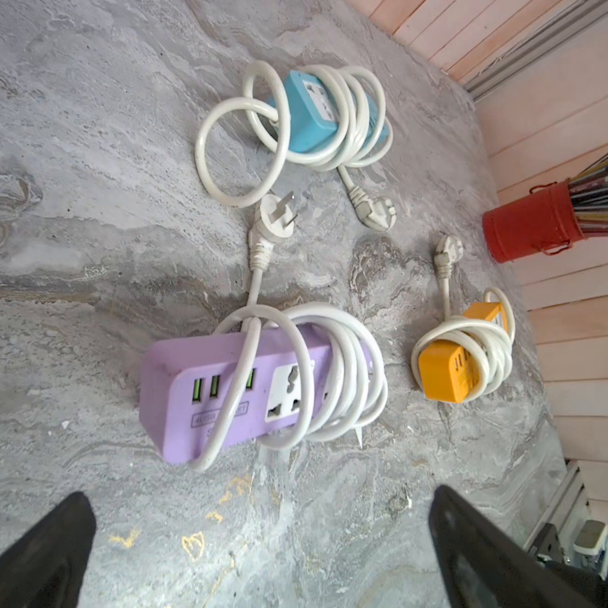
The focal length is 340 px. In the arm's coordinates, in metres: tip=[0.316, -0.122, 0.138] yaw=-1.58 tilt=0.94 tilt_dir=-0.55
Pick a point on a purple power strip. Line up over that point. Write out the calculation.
Purple power strip: pixel (183, 406)
Spot straight below the gripper: (133, 463)
Error right in the picture ~ 0.003 m
Error up in the picture ~ 0.027 m
Picture right, in the arm's axes = (cos(yaw), sin(yaw)) = (cos(-1.58), sin(-1.58)) = (-0.009, -1.000)
Picture up, in the arm's axes = (-sin(yaw), cos(yaw)) = (1.000, -0.009)
Move = error right * picture right + error up * picture up = 0.003 * (-0.009, -1.000) + 0.027 * (1.000, -0.009) = (0.027, -0.003) m
Target = tip + move = (0.316, -0.122) + (0.027, -0.003) = (0.343, -0.125) m
Distance to move = sqrt(0.027**2 + (-0.003)**2) = 0.027 m
Already lined up (within 0.02 m)? 0.027 >= 0.02, so no
